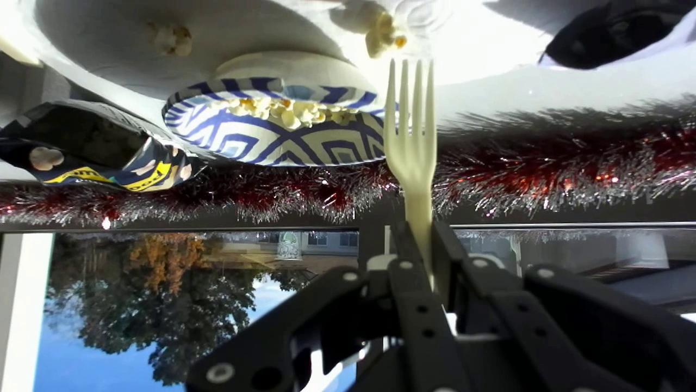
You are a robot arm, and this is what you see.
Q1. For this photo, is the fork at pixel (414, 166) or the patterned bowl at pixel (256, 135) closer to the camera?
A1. The fork.

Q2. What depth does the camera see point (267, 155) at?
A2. 29.9cm.

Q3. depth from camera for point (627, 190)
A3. 34.7cm.

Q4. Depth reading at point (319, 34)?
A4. 19.7cm.

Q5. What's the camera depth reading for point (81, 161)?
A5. 25.5cm.

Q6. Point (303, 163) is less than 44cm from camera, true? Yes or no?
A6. Yes.

